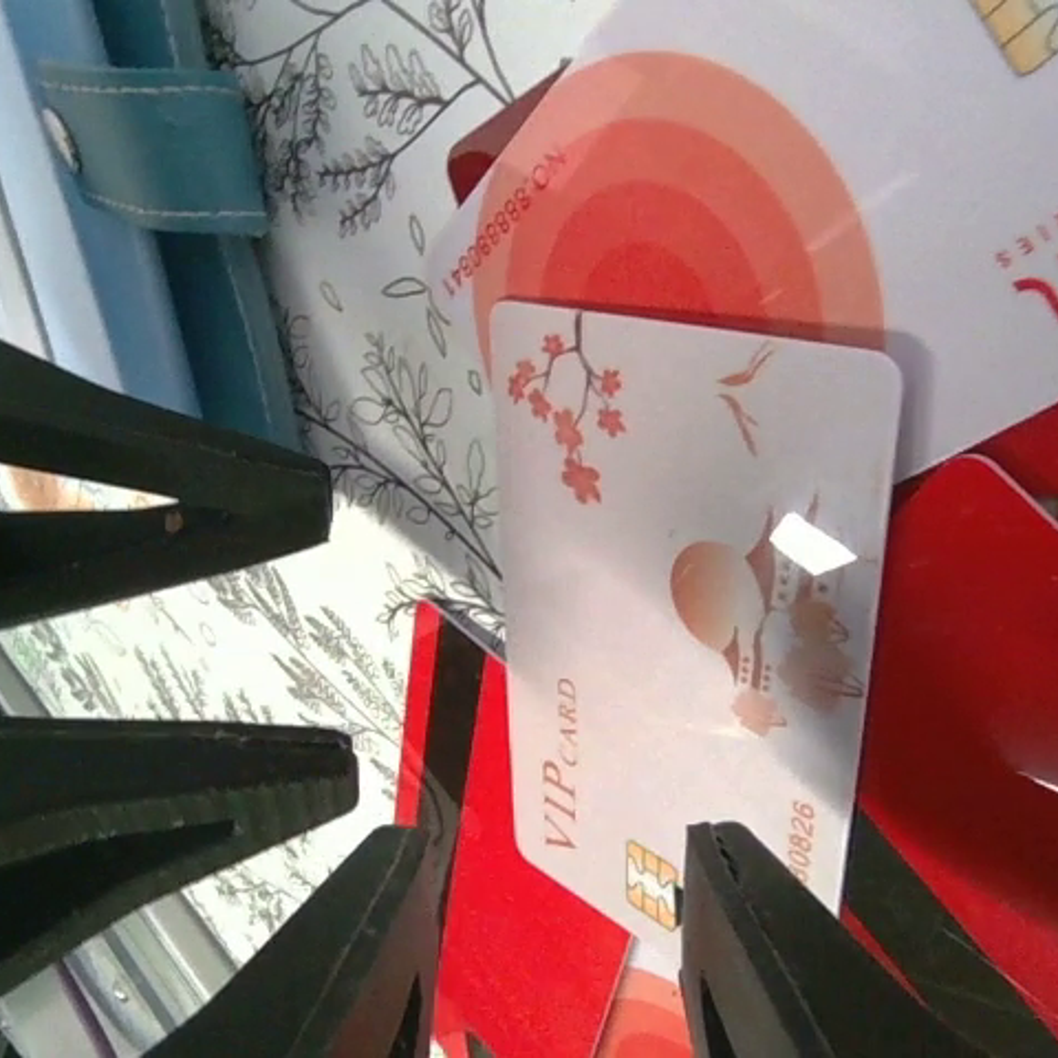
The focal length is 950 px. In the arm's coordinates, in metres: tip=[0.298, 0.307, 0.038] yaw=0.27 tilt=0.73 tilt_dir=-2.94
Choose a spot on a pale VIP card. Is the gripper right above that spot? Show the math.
Pale VIP card: at (695, 450)
Where the gripper would land: (716, 760)
Error right in the image ≈ -0.005 m
Error up in the image ≈ 0.037 m
Image right, in the arm's axes = (cos(yaw), sin(yaw)) = (cos(0.27), sin(0.27)) = (0.964, 0.267)
Image up, in the arm's axes = (-sin(yaw), cos(yaw)) = (-0.267, 0.964)
Move = error right · image right + error up · image up = -0.005 · (0.964, 0.267) + 0.037 · (-0.267, 0.964) = (-0.015, 0.034) m
Target = tip + move = (0.298, 0.307) + (-0.015, 0.034) = (0.283, 0.341) m
Distance to move = √((-0.015)² + 0.034²) = 0.037 m
Lined up (within 0.02 m)? 0.037 ≥ 0.02, so no
